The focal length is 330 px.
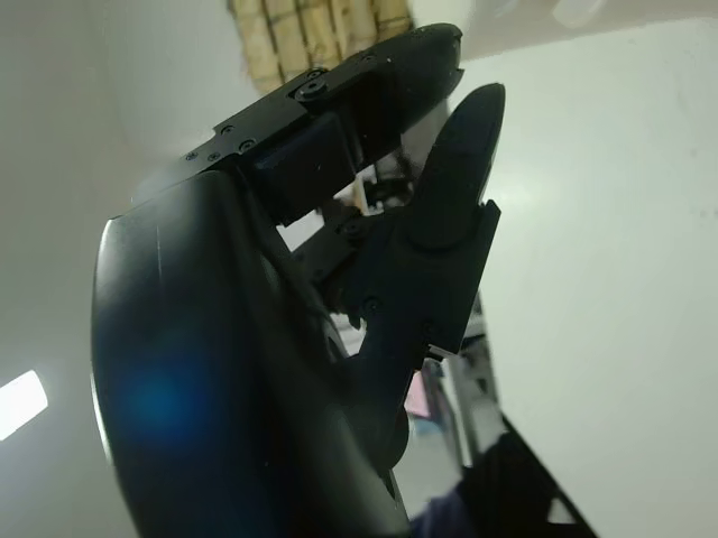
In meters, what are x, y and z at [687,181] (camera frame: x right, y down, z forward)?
(0.234, -0.055, 0.226)

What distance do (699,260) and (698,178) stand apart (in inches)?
2.35

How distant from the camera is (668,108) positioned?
0.732 feet

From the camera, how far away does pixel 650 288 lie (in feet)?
0.92

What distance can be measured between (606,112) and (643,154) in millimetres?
48

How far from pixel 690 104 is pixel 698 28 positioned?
0.148 feet

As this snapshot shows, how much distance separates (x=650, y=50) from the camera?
0.22 m

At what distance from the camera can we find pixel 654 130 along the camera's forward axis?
0.24m

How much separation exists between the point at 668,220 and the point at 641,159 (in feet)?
0.17

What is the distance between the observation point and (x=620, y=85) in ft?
0.83

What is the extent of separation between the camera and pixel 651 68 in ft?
0.74

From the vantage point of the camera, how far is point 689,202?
22.8 cm

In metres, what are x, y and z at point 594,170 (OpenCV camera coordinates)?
(0.225, -0.083, 0.306)

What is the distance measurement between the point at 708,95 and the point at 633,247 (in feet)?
0.43

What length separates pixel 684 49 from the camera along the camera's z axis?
0.20 metres

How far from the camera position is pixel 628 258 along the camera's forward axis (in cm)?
29.5

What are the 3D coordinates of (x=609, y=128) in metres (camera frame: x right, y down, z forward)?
(0.217, -0.111, 0.276)
